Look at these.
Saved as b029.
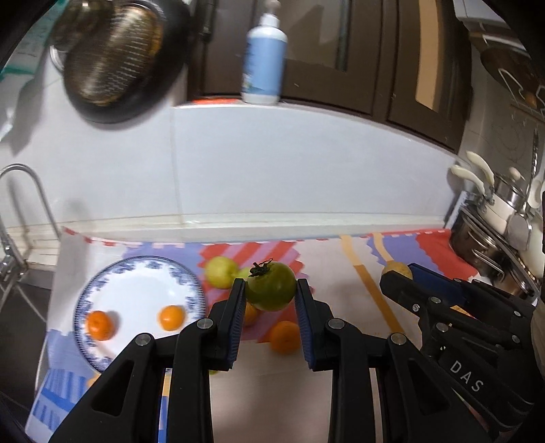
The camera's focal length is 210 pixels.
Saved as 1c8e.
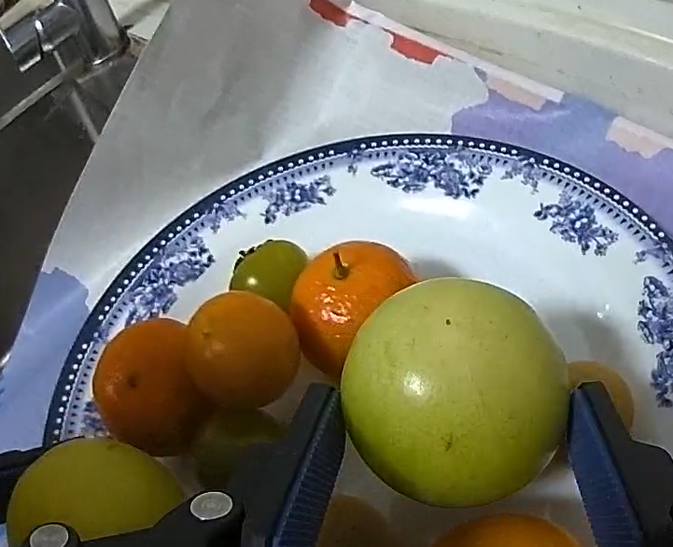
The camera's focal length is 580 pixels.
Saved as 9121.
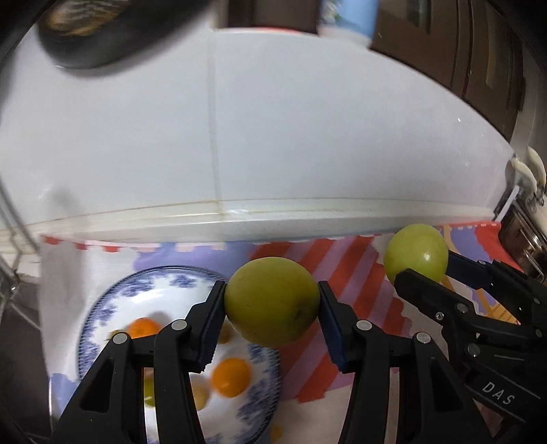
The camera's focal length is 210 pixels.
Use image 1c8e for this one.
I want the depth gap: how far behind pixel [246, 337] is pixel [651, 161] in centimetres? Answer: 3.9
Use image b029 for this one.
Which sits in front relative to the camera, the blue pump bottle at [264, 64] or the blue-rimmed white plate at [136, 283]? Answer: blue pump bottle
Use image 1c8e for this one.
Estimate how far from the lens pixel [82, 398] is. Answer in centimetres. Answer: 18.8
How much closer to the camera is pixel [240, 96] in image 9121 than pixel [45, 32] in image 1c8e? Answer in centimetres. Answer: 25.2
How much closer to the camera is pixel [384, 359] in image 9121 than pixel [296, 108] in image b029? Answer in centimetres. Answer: 22.1
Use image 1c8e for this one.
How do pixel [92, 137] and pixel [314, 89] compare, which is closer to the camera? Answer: pixel [314, 89]
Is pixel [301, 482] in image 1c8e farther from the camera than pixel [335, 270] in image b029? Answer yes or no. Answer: No
